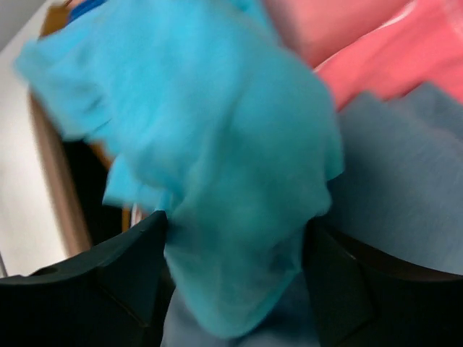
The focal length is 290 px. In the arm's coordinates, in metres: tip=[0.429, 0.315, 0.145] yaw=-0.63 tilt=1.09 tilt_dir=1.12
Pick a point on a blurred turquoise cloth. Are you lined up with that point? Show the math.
Blurred turquoise cloth: pixel (218, 144)
Spot straight below the gripper: (231, 218)
Error right in the picture ≈ 0.009 m, ignoring height (the point only appears left of the landing spot because of the viewpoint)
Error up in the picture ≈ 0.027 m
Picture right, in the arm's axes = (cos(yaw), sin(yaw)) = (cos(-0.63), sin(-0.63)) = (0.808, -0.589)
Picture up, in the arm's axes = (-sin(yaw), cos(yaw)) = (0.589, 0.808)
Move = error right * picture right + error up * picture up = 0.009 * (0.808, -0.589) + 0.027 * (0.589, 0.808) = (0.023, 0.017) m
New position = tip + move = (0.429, 0.315) + (0.023, 0.017) = (0.452, 0.332) m
Length of the move = sqrt(0.023^2 + 0.017^2) = 0.029 m
Lined up (within 0.02 m)? 0.029 >= 0.02, so no
